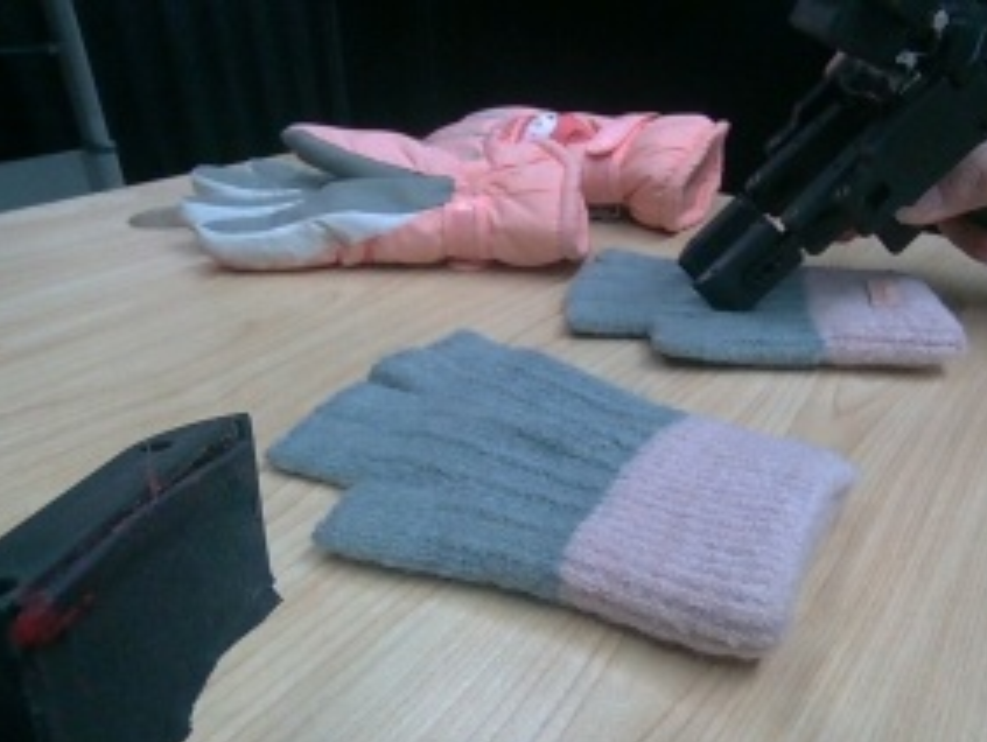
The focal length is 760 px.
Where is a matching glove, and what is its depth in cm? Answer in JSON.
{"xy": [838, 316], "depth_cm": 30.3}
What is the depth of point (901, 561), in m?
0.20
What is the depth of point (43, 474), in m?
0.22
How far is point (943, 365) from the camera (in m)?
0.30
